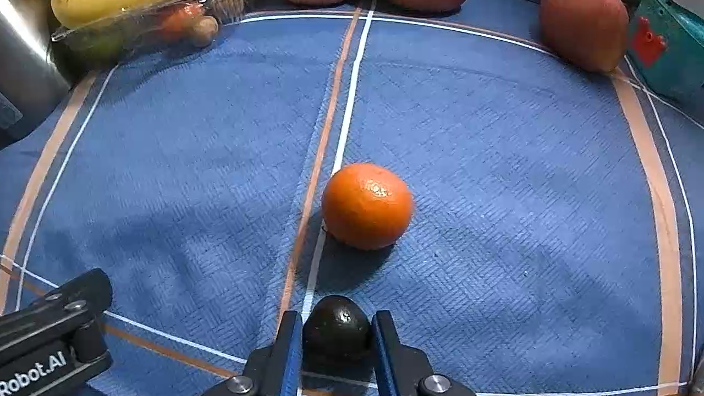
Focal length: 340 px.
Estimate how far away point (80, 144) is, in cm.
19.1
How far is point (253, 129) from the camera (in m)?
0.17
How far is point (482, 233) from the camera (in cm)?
14.3
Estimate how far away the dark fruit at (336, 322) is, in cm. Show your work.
True size ≈ 2.4 cm
Edges: (336, 295), (336, 358)
Size in the image = 358 - 295 = 63 px
Distance from the camera = focal length × true size / size in the image = 340 × 2.4 / 63 = 13.0 cm
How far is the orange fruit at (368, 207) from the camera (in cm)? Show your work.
True size ≈ 3.5 cm
Edges: (323, 191), (409, 222)
Size in the image = √((409 - 323)² + (222 - 191)²) = 91 px
Distance from the camera = focal length × true size / size in the image = 340 × 3.5 / 91 = 13.1 cm
